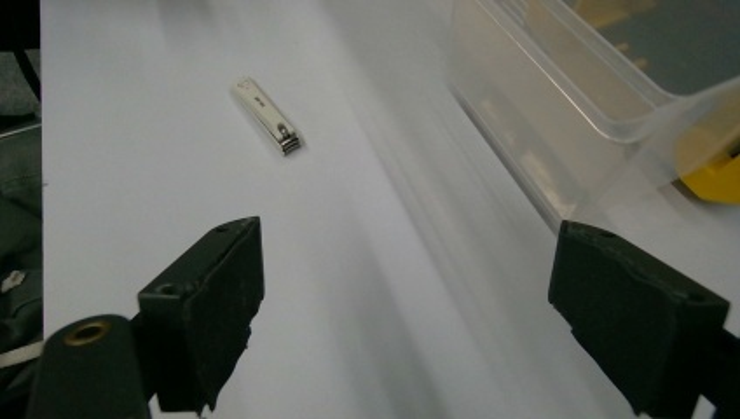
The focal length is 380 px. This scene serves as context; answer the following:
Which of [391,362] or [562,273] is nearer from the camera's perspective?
[562,273]

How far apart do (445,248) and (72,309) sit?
0.19 metres

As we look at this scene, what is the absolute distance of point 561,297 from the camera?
0.09 metres

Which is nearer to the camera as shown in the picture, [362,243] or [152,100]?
[362,243]

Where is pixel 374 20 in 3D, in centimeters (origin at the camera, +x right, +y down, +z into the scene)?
(0.4, -14.2, 28.4)

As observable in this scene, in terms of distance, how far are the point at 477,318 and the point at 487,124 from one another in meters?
0.12

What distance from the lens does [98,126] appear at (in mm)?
244

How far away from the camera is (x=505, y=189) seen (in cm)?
20.4

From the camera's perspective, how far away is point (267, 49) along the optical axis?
10.75 inches

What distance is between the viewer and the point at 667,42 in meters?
0.19

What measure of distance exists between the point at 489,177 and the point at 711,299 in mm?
152

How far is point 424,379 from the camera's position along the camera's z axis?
16.0cm

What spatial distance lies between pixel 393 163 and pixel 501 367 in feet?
0.38

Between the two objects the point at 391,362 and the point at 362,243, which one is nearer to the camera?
the point at 391,362

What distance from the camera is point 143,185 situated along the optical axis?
0.718 feet

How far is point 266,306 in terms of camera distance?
18.0cm

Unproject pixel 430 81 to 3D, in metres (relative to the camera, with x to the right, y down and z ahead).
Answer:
(0.040, -0.084, 0.248)
